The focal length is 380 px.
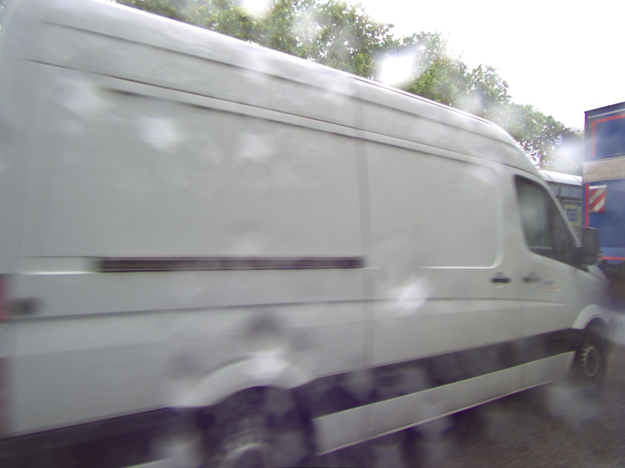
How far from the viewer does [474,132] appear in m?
3.01

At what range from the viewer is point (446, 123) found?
112 inches

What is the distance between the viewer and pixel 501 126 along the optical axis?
3114mm

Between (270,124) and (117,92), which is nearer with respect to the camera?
(117,92)

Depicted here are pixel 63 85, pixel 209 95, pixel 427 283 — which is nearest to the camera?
pixel 63 85

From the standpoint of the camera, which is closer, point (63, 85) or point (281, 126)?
point (63, 85)

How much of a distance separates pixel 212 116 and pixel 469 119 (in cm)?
202

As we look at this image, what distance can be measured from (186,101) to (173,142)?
0.68 ft

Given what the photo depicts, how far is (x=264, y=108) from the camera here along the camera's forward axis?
80.9 inches

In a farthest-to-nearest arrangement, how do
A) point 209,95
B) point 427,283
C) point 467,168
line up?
point 467,168, point 427,283, point 209,95

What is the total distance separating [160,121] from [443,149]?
6.28 feet

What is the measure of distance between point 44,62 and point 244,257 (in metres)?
1.13

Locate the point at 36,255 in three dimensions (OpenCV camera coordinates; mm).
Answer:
(-1007, 77, 1427)

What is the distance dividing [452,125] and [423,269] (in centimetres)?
112

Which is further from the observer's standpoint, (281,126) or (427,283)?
(427,283)

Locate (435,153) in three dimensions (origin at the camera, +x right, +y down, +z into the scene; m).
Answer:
(0.88, -0.55, 2.75)

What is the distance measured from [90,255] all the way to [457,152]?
2.45m

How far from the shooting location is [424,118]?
2727 millimetres

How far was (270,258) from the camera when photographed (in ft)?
6.46

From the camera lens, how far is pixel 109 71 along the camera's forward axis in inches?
65.5

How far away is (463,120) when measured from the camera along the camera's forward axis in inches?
117

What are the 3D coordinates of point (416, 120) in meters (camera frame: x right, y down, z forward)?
(0.74, -0.77, 2.70)

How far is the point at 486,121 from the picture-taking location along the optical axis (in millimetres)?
3086
